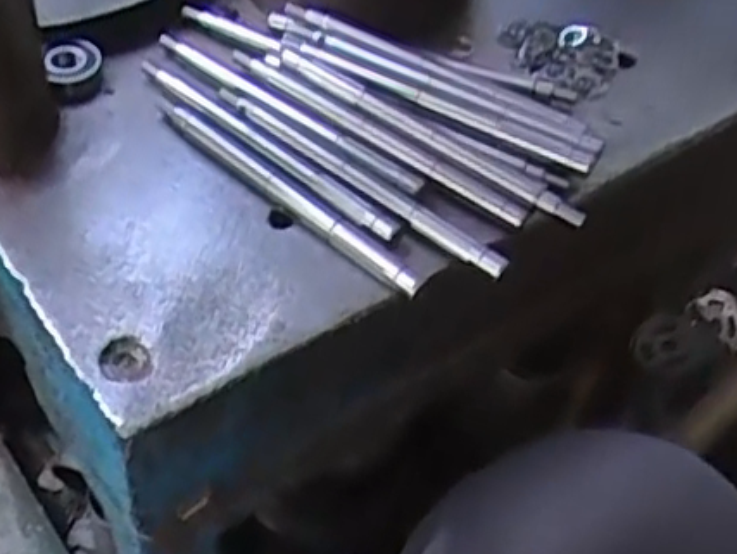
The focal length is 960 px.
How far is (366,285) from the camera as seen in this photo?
0.412m

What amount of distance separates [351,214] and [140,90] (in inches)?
5.29

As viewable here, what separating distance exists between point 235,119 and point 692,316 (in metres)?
0.394

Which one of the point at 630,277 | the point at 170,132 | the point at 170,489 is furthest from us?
the point at 630,277

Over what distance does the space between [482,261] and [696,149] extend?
16.0 centimetres

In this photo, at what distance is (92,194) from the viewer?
16.94 inches

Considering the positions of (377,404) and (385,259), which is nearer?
(385,259)

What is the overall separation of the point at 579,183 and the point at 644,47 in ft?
0.384

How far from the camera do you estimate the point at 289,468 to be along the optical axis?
0.457 m

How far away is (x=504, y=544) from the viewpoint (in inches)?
12.53

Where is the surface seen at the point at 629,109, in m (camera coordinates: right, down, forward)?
(0.132, -0.085, 0.510)

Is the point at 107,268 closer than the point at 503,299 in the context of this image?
Yes

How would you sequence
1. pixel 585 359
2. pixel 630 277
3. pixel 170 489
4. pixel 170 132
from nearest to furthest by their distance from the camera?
pixel 170 489 < pixel 170 132 < pixel 630 277 < pixel 585 359

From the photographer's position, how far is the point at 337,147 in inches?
17.82

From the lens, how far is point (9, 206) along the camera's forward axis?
1.397 ft

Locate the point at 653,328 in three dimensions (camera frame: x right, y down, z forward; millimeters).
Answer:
(197, 37, 686)

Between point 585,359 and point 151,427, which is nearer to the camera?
point 151,427

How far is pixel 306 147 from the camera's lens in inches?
17.87

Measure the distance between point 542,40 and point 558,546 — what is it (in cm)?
29.7

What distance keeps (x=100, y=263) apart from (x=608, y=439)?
0.718 ft

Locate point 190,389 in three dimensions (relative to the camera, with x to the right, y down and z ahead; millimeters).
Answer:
(-69, 44, 369)

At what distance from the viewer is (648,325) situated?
0.685m

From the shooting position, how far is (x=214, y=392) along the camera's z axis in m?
0.369
